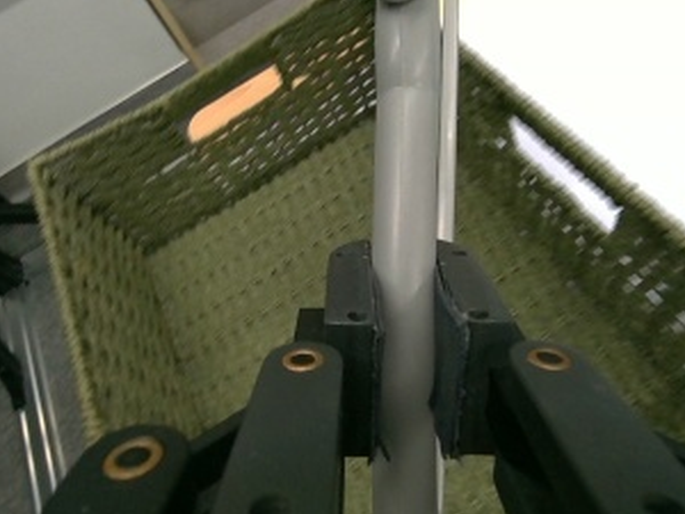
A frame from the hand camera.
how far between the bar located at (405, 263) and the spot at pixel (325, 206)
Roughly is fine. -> 29 cm.
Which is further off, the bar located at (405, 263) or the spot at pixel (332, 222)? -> The spot at pixel (332, 222).
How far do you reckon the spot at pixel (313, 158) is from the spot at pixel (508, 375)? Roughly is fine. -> 35 cm.
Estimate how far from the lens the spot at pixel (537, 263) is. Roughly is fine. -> 32 cm.
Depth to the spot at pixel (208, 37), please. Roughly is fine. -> 157 cm.
